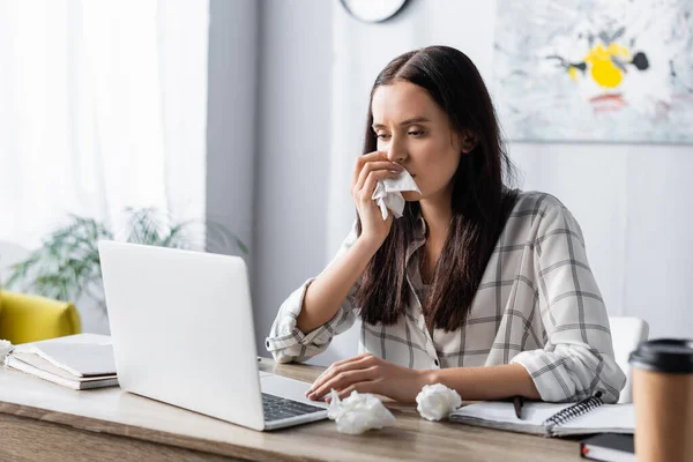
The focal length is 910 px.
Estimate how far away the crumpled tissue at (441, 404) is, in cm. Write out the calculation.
Edges: (415, 401), (462, 401)
Physical span across the view ~ 6.6 cm
Span in pixels = 462 - 415 = 47 px
Distance = focal length * physical span / span in pixels = 910 * 6.6 / 47 = 127.8 cm
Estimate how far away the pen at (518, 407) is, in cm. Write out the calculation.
Edges: (516, 396), (521, 419)
Physical span across the view ~ 3.4 cm
Span in pixels = sqrt((521 - 516)**2 + (419 - 396)**2) = 24 px
Distance = focal length * physical span / span in pixels = 910 * 3.4 / 24 = 128.9 cm
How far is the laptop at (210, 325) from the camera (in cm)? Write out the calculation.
Edges: (100, 242), (325, 417)
Physical span across the view ~ 40.5 cm
Span in pixels = sqrt((325 - 100)**2 + (417 - 242)**2) = 285 px
Distance = focal length * physical span / span in pixels = 910 * 40.5 / 285 = 129.3 cm
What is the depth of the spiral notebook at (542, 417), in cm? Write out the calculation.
Edges: (449, 418), (635, 418)
Physical span across the view ~ 25.9 cm
Span in pixels = 635 - 449 = 186 px
Distance = focal length * physical span / span in pixels = 910 * 25.9 / 186 = 126.7 cm
